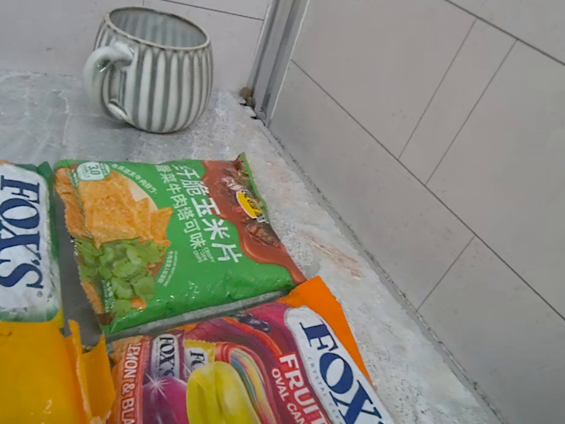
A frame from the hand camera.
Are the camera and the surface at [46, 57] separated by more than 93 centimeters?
No.

